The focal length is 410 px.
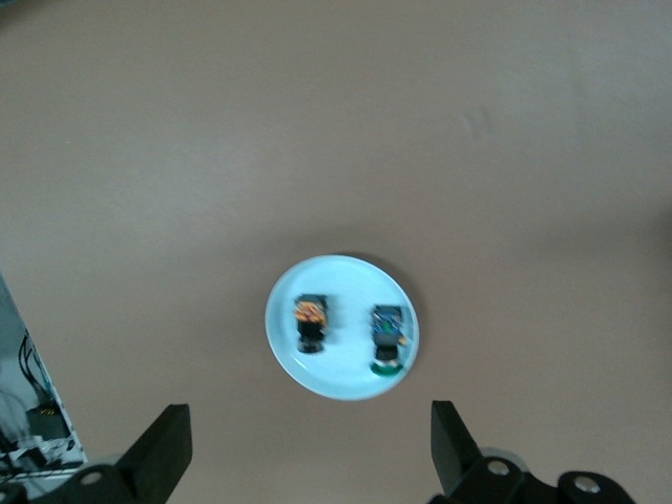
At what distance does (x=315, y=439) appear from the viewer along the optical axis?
55.1cm

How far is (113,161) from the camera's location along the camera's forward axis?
51.3cm

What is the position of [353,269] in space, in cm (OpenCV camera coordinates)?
(1.6, 1.5, 47.8)

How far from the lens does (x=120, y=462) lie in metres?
0.115

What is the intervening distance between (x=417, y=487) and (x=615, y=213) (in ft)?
1.353

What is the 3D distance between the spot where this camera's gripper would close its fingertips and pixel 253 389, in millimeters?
419

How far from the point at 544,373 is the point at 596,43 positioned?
1.131 ft

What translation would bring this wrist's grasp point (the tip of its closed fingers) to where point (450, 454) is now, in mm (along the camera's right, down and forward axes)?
(43, -4, -45)

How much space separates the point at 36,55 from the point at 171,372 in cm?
44.2

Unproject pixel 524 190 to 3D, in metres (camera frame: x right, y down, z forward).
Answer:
(0.193, -0.069, 0.422)

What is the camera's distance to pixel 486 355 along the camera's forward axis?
473 millimetres

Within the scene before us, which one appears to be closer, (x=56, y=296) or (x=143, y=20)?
(x=143, y=20)

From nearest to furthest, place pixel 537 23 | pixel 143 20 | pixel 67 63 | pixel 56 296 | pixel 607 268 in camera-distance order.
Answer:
1. pixel 537 23
2. pixel 607 268
3. pixel 143 20
4. pixel 67 63
5. pixel 56 296

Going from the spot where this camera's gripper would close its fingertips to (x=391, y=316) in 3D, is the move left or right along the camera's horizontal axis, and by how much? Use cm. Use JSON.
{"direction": "right", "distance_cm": 6.9}

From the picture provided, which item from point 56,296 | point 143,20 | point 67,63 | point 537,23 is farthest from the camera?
point 56,296

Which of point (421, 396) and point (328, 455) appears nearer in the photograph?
point (421, 396)

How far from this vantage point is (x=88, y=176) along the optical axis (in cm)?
52.6

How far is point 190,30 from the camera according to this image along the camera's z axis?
0.453 m

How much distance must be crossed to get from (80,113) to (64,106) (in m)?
0.024

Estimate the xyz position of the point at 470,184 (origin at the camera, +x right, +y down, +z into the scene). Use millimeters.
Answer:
(140, -77, 431)

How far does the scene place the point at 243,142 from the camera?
472 mm

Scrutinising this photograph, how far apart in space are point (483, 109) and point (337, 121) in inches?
5.98

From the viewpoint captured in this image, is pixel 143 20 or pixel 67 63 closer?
pixel 143 20

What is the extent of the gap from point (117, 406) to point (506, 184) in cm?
62.3

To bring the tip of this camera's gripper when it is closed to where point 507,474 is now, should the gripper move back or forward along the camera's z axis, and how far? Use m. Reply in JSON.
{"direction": "back", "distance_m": 0.064}

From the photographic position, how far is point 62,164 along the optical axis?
0.529 metres

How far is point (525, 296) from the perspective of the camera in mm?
448
